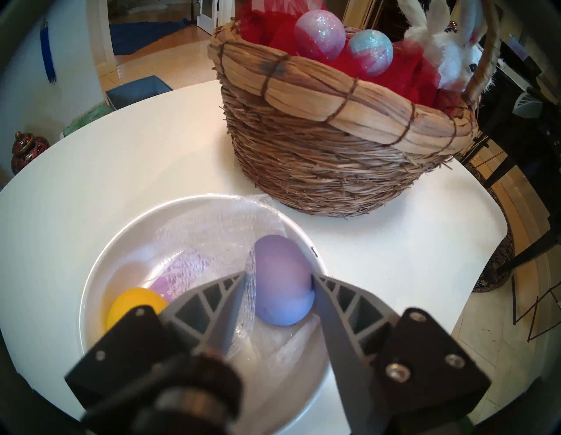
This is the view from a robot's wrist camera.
<question>Compare the depth of the round woven straw-and-wicker basket @ (333,151) and pixel (389,257); which is closer to the camera?</question>
<answer>round woven straw-and-wicker basket @ (333,151)</answer>
<question>Tell me the distance from the viewpoint to pixel (249,357). Report lengths in millimetres. A rough figure will do. Number only.</question>
<answer>128</answer>
<question>Estimate how far the smooth matte purple egg @ (281,281) lies from pixel (389,257) in the physical scene. Report lengths in millimetres. A rough figure will do. Number only.</question>
<answer>132</answer>
<question>Tell me which of the smooth matte purple egg @ (281,281) and pixel (167,116) sits nearer to the lens.</question>
<answer>smooth matte purple egg @ (281,281)</answer>
<question>At what distance from the camera does pixel (155,85) appear in millimetres? A rough figure will do. Number only.</question>
<answer>1190</answer>
<question>What's the distance from my viewpoint to pixel (151,76) in millimetres? A rough figure will do. Number only.</question>
<answer>1150</answer>
<question>Which of pixel (357,367) and pixel (459,259) is at the front, depth-wise?</question>
<answer>pixel (357,367)</answer>
<question>I want to know how far pixel (459,259) is from the round woven straw-and-wicker basket @ (333,151). Report lengths in millimetres. A rough figure will do. Number only.</question>
<answer>209</answer>
